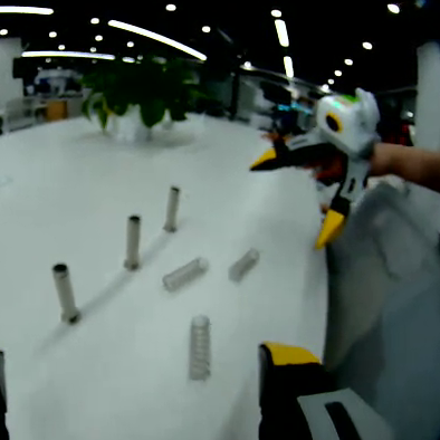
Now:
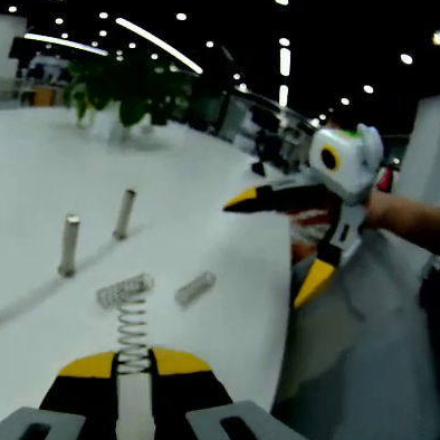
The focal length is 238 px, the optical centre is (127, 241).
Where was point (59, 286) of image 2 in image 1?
[128, 278]
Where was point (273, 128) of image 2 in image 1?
[285, 102]
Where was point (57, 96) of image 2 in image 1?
[69, 107]
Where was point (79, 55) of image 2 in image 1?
[80, 62]
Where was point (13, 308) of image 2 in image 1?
[91, 304]
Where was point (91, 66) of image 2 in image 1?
[102, 75]
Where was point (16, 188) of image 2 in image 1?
[64, 200]
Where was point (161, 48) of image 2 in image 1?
[159, 42]
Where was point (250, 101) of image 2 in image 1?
[258, 77]
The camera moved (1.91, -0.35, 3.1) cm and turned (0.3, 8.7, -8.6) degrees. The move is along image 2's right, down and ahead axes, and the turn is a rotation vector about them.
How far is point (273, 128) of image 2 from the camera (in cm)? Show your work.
Same point in image 1: (285, 102)
Lens distortion: too large to triangulate
Depth ~ 375.8 cm
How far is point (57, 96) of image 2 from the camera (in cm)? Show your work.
Same point in image 1: (69, 107)
Lens distortion: too large to triangulate
Depth ~ 335.6 cm
